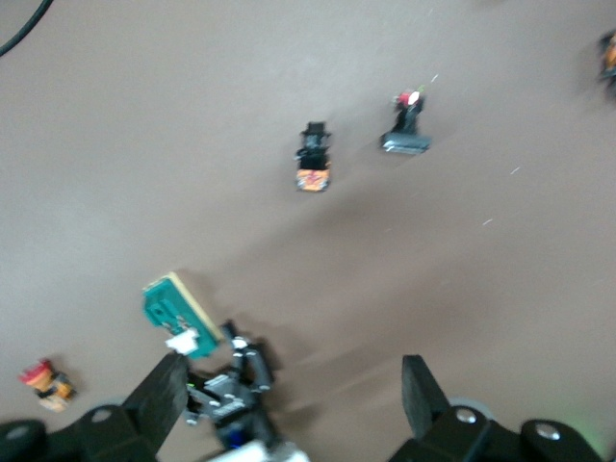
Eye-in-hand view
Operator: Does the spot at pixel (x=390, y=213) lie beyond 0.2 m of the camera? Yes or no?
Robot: Yes
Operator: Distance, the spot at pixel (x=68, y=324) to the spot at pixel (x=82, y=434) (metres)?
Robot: 0.540 m
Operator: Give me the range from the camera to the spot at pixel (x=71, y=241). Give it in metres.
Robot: 0.502 m
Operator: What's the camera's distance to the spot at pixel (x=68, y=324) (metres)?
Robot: 0.547 m
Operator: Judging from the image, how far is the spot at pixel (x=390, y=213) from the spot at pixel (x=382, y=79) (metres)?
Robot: 0.156 m
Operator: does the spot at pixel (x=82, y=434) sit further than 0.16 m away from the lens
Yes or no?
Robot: No
